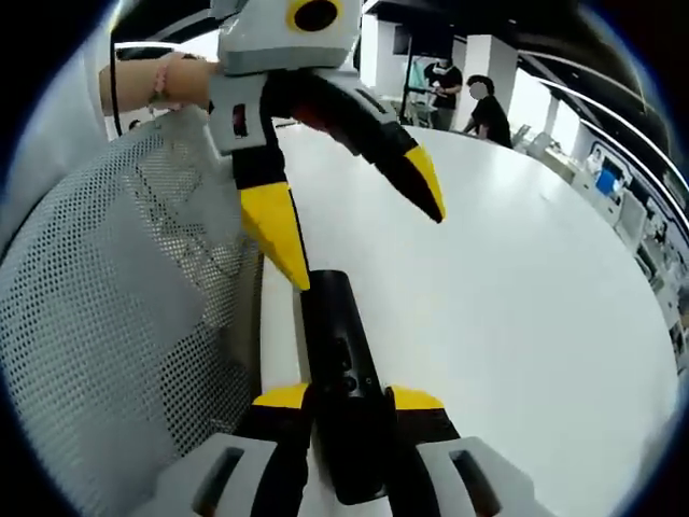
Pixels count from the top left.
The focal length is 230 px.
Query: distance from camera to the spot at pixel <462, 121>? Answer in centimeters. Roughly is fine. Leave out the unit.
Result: 212
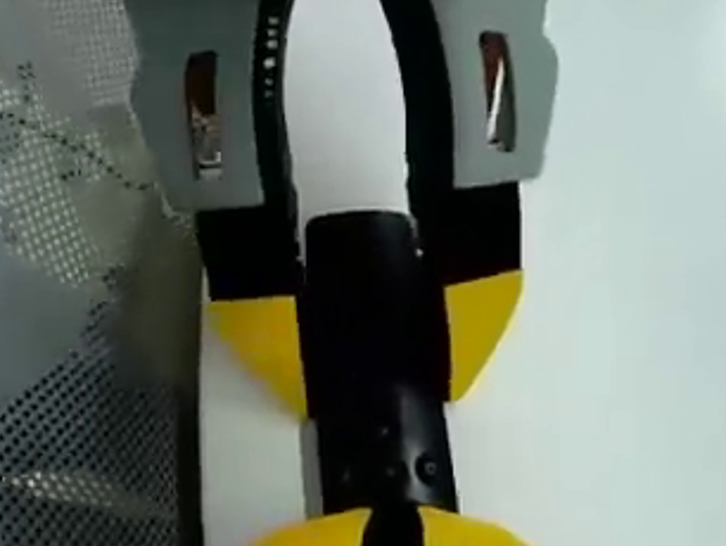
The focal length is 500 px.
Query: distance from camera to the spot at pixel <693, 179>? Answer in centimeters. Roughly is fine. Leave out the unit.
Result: 20
